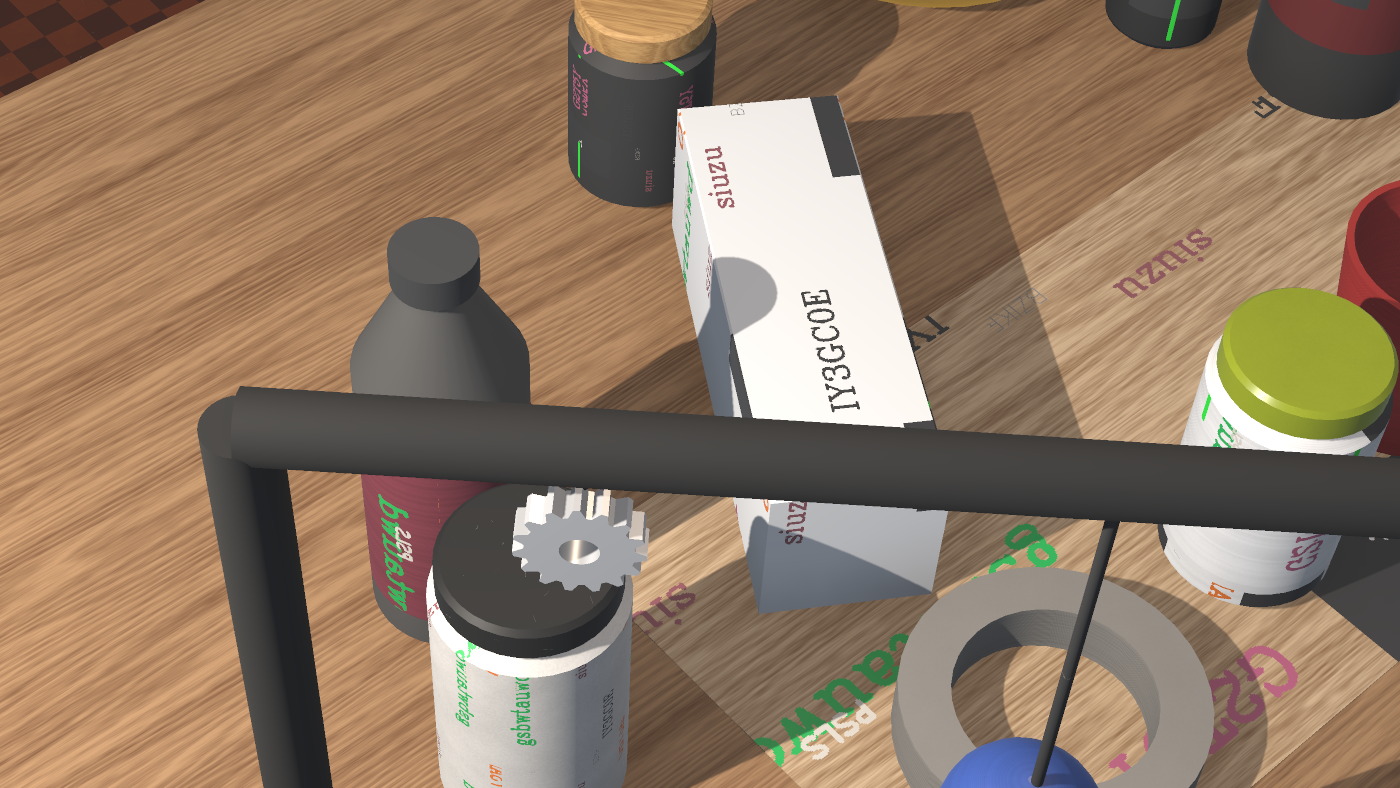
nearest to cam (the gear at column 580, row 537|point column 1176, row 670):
gear at column 580, row 537
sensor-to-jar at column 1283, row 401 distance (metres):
0.846
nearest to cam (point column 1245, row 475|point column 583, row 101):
point column 1245, row 475
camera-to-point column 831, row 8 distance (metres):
1.147
